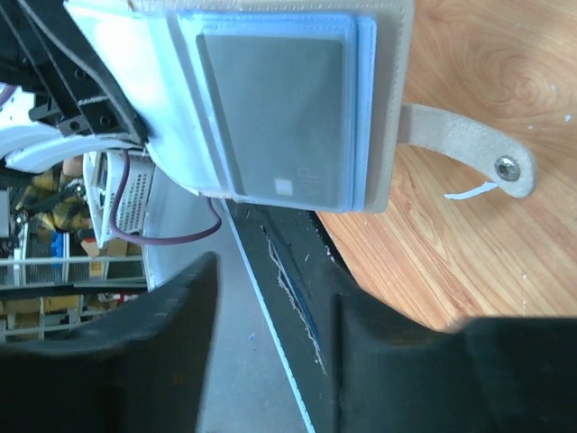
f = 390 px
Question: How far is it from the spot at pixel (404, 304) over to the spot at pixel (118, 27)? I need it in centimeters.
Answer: About 22.0 centimeters.

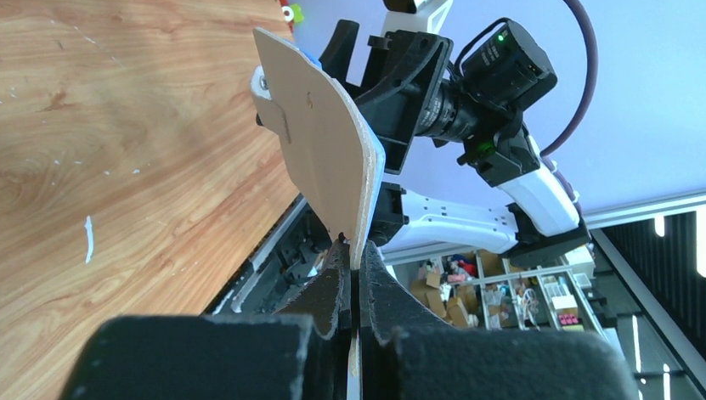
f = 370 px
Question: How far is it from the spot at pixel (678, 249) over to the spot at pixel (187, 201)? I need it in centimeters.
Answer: About 498.5 centimeters.

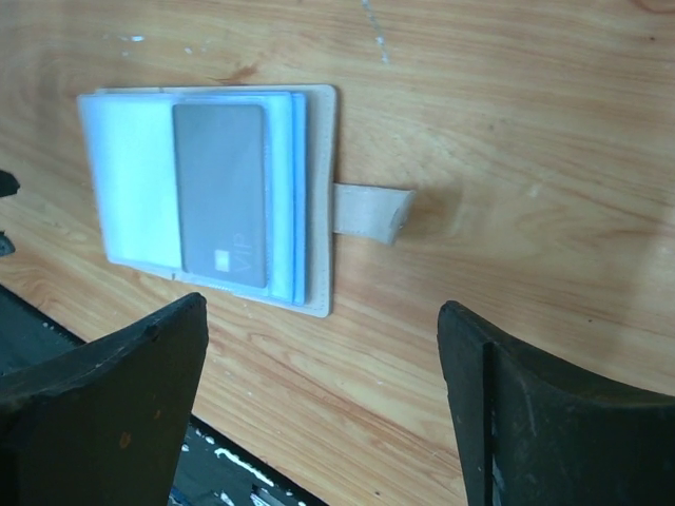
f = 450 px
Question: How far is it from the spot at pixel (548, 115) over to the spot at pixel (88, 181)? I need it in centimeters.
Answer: About 26.8 centimeters.

